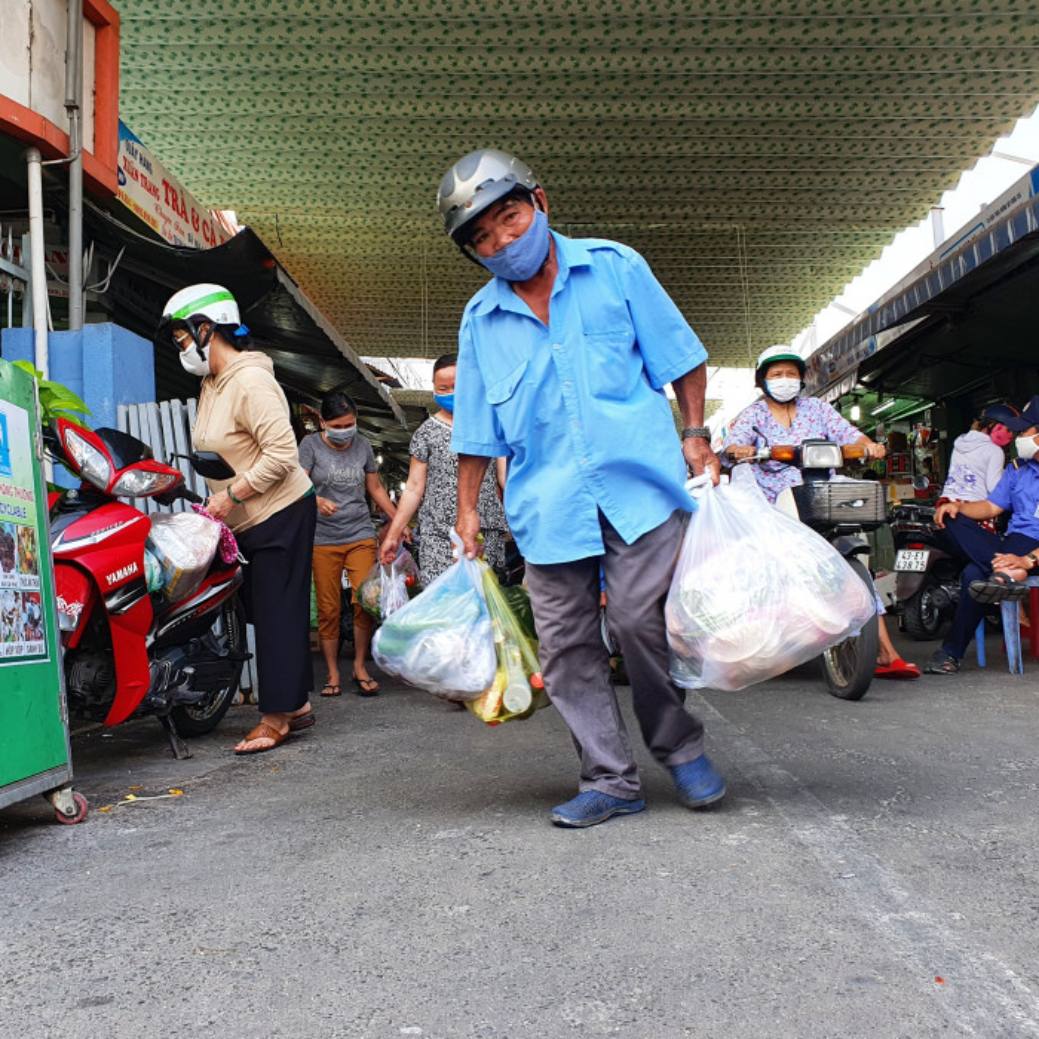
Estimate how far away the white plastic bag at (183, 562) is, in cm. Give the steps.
Opposite edges: (181, 512), (181, 600)
Actual size ≈ 34.1 cm
Size in the image = 600 − 512 = 88 px
Focal length ≈ 1110 px
Distance from the camera = focal length × actual size ÷ size in the image = 1110 × 34.1 ÷ 88 = 430.1 cm
